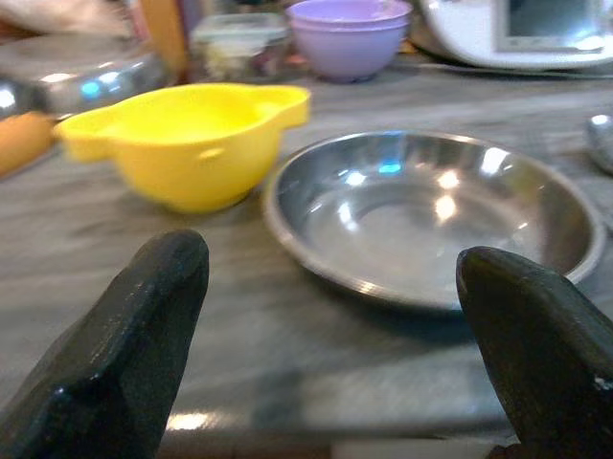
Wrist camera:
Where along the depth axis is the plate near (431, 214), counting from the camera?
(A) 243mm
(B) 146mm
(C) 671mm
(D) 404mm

A

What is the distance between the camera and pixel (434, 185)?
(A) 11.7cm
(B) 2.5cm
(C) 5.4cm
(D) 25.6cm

D

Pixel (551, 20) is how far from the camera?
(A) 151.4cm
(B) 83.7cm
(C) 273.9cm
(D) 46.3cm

D

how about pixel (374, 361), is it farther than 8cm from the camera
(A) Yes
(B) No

A

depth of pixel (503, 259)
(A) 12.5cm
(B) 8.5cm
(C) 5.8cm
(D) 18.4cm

B

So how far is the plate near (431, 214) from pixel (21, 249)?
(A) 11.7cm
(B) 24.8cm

B

